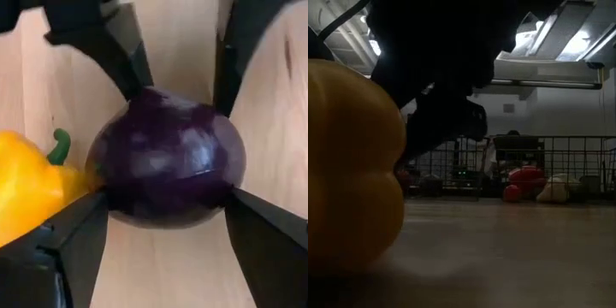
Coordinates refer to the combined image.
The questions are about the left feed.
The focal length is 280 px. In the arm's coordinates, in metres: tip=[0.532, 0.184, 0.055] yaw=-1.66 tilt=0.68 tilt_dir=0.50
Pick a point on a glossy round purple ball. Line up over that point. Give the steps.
Glossy round purple ball: pixel (167, 160)
Spot straight below the gripper: (167, 201)
Gap right in the image ≈ 0.010 m
Gap up in the image ≈ 0.011 m
Image right, in the arm's axes = (cos(yaw), sin(yaw)) = (cos(-1.66), sin(-1.66)) = (-0.089, -0.996)
Image up, in the arm's axes = (-sin(yaw), cos(yaw)) = (0.996, -0.089)
Move = gap right × image right + gap up × image up = 0.010 × (-0.089, -0.996) + 0.011 × (0.996, -0.089) = (0.010, -0.011) m
Goal = tip + move = (0.532, 0.184) + (0.010, -0.011) = (0.542, 0.173) m
Distance to move = √(0.010² + (-0.011)²) = 0.015 m
Lined up to begin with (within 0.02 m)? 0.015 < 0.02, so yes
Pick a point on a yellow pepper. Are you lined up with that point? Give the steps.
Yellow pepper: pixel (5, 192)
Spot straight below the gripper: (167, 201)
Gap right in the image ≈ -0.068 m
Gap up in the image ≈ 0.004 m
Image right, in the arm's axes = (cos(yaw), sin(yaw)) = (cos(-1.66), sin(-1.66)) = (-0.089, -0.996)
Image up, in the arm's axes = (-sin(yaw), cos(yaw)) = (0.996, -0.089)
Move = gap right × image right + gap up × image up = -0.068 × (-0.089, -0.996) + 0.004 × (0.996, -0.089) = (0.010, 0.067) m
Goal = tip + move = (0.532, 0.184) + (0.010, 0.067) = (0.542, 0.251) m
Distance to move = √(0.010² + 0.067²) = 0.068 m
Lined up (within 0.02 m)? 0.068 ≥ 0.02, so no
